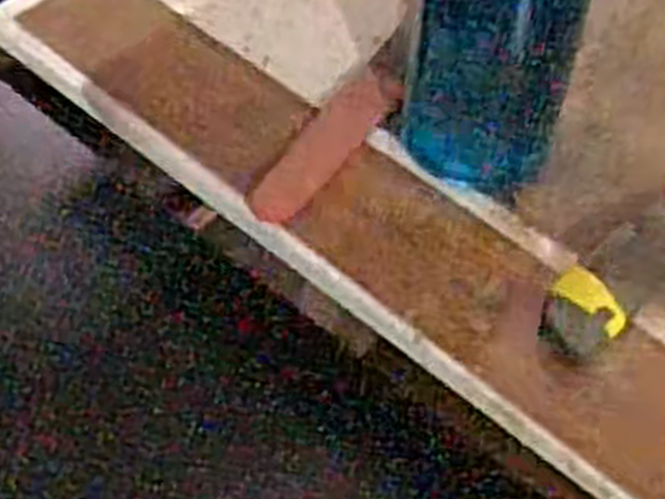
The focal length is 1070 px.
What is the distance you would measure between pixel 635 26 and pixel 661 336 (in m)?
0.242

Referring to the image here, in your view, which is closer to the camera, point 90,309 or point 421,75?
point 421,75

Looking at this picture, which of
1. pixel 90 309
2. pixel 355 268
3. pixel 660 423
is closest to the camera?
pixel 660 423

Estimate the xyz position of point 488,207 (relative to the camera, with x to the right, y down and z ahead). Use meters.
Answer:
(0.086, -0.023, 0.594)

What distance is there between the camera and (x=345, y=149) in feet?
2.031

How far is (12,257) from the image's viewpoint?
67.4 centimetres

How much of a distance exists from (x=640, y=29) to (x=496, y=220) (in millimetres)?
200

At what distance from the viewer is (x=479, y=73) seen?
55.6cm

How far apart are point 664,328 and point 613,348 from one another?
3.8cm

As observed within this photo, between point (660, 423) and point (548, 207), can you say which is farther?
point (548, 207)

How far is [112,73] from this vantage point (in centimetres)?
66.9

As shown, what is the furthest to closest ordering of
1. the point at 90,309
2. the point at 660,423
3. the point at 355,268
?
1. the point at 90,309
2. the point at 355,268
3. the point at 660,423

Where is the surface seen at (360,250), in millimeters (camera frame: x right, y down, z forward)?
(15, 0, 582)

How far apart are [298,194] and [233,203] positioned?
0.120 ft

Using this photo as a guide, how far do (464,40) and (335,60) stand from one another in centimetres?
14.7

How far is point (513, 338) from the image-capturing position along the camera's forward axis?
54.9 cm

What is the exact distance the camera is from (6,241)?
0.680 m

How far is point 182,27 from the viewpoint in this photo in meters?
0.688

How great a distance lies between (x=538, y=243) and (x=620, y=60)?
0.170 meters

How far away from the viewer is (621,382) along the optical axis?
1.744 feet

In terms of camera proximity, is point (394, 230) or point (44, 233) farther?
point (44, 233)

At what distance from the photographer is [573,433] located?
0.523 metres

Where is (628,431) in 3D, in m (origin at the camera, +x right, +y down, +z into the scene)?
(0.141, 0.087, 0.521)
